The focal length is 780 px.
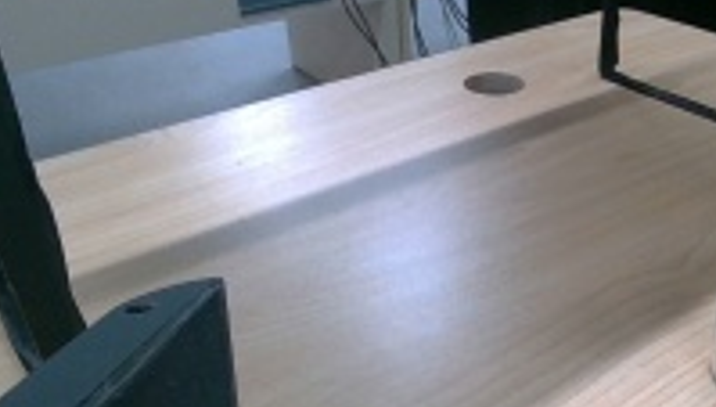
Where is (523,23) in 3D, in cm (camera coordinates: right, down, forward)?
(39.4, -42.5, 184.4)

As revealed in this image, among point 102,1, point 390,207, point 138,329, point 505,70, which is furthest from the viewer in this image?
point 102,1

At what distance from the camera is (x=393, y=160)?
1.909ft

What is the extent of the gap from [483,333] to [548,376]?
45 millimetres

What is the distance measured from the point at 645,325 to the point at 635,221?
10.9cm

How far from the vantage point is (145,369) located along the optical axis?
0.077 meters

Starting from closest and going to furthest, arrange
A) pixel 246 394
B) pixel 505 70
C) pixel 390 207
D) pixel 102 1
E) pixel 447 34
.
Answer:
pixel 246 394 < pixel 390 207 < pixel 505 70 < pixel 102 1 < pixel 447 34

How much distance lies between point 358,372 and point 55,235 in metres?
0.173

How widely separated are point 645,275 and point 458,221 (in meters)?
0.126

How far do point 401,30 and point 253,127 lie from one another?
1.491 m

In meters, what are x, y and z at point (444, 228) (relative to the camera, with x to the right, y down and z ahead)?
(0.055, 0.016, 0.487)

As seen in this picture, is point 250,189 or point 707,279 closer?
point 707,279

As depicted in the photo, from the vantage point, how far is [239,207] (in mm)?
536

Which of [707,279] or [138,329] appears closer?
[138,329]

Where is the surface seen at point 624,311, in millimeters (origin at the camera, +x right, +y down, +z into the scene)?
(140, 57, 394)

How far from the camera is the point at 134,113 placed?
2.449 m

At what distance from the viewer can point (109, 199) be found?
1.845 ft

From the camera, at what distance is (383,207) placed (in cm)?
51.9

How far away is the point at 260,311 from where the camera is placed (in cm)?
42.9

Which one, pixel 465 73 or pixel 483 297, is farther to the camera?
pixel 465 73

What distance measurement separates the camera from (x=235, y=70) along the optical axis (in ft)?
8.911

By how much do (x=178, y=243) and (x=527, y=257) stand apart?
0.698ft

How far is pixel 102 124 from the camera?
2.390 meters
